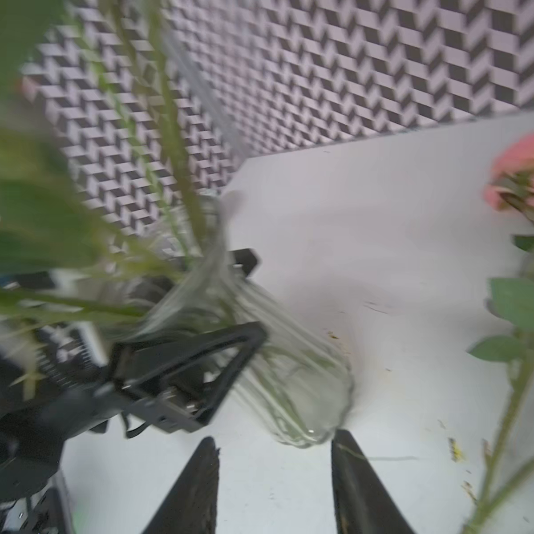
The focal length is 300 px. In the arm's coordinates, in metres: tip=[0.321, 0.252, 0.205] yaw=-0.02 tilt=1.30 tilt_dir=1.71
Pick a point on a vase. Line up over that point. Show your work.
Vase: at (295, 382)
Going straight down, the gripper lands at: (390, 533)
Offset right in the picture ~ -0.026 m
Offset up in the picture ~ 0.073 m
Picture right, in the arm's axes = (cos(yaw), sin(yaw)) = (cos(-0.02), sin(-0.02)) = (1.000, -0.020)
Picture up, in the arm's axes = (-sin(yaw), cos(yaw)) = (0.020, 1.000)
Move = offset right * picture right + offset up * picture up = -0.026 * (1.000, -0.020) + 0.073 * (0.020, 1.000) = (-0.025, 0.074) m
Target = tip + move = (0.321, 0.252) + (-0.025, 0.074) = (0.296, 0.326) m
Distance to move = sqrt((-0.025)**2 + 0.074**2) = 0.078 m
Lined up already (within 0.02 m)? 0.078 >= 0.02, so no
